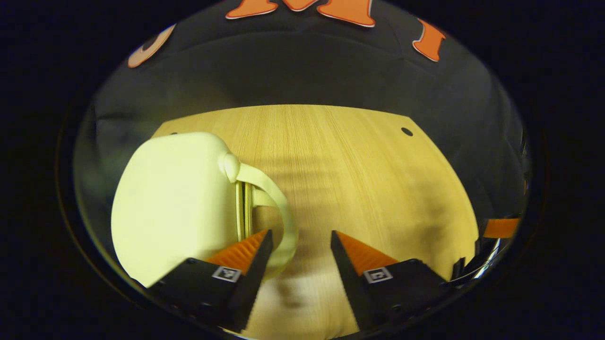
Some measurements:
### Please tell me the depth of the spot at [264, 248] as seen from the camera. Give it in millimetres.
about 120 millimetres

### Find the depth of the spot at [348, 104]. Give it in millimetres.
about 486 millimetres

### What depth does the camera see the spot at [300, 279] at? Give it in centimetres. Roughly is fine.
about 20 centimetres

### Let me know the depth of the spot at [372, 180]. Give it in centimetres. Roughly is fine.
about 35 centimetres

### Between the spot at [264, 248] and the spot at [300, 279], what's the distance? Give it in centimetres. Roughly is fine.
about 16 centimetres

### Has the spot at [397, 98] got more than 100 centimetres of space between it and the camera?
no

